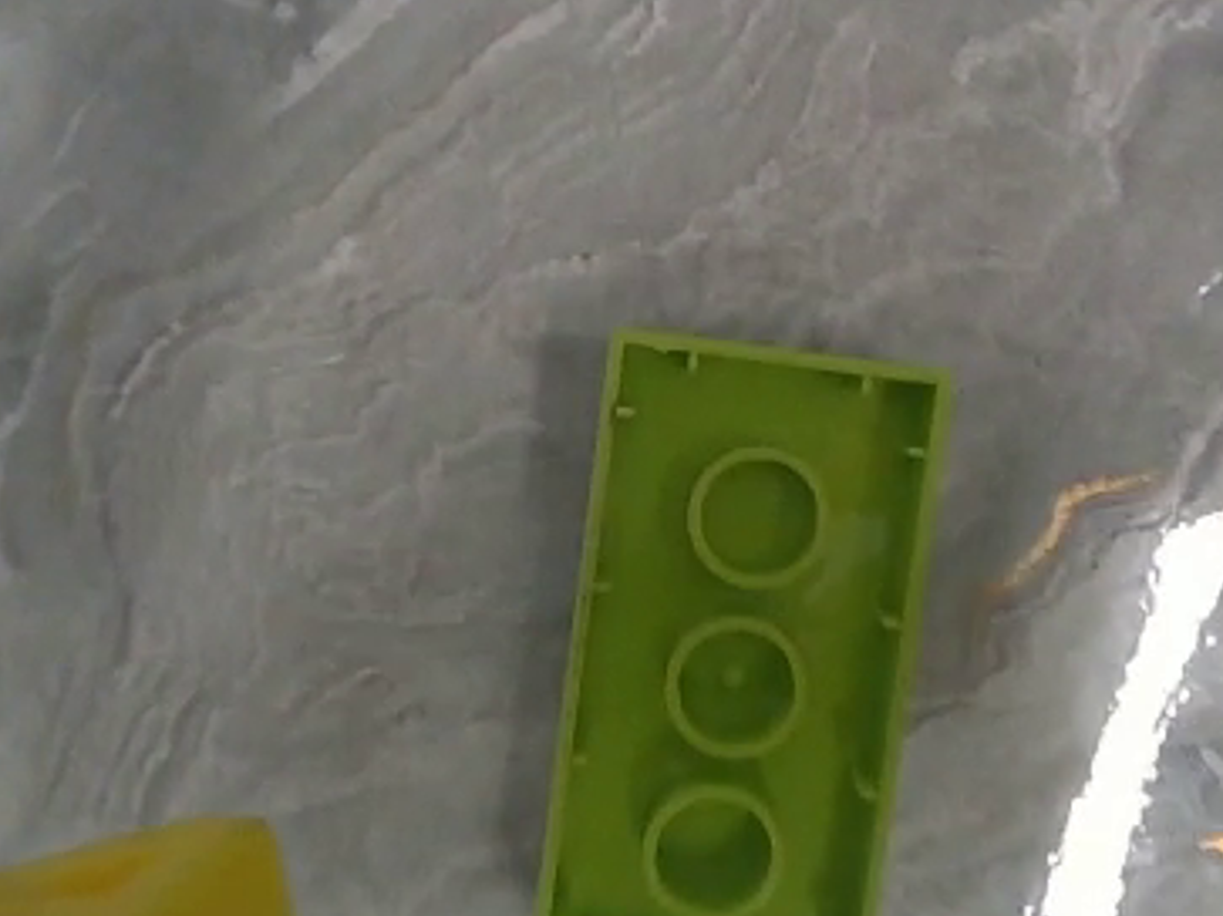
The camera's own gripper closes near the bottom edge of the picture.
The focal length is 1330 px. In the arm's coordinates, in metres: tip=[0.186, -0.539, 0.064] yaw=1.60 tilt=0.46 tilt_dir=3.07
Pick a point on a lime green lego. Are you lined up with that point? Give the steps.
Lime green lego: pixel (736, 681)
Where the gripper would land: (753, 777)
Offset right in the image ≈ -0.002 m
Offset up in the image ≈ 0.008 m
Image right, in the arm's axes = (cos(yaw), sin(yaw)) = (cos(1.60), sin(1.60)) = (-0.029, 1.000)
Image up, in the arm's axes = (-sin(yaw), cos(yaw)) = (-1.000, -0.029)
Move = offset right × image right + offset up × image up = -0.002 × (-0.029, 1.000) + 0.008 × (-1.000, -0.029) = (-0.008, -0.002) m
Goal = tip + move = (0.186, -0.539) + (-0.008, -0.002) = (0.178, -0.541) m
Length of the move = √((-0.008)² + (-0.002)²) = 0.008 m
Lined up (within 0.02 m)? 0.008 < 0.02, so yes
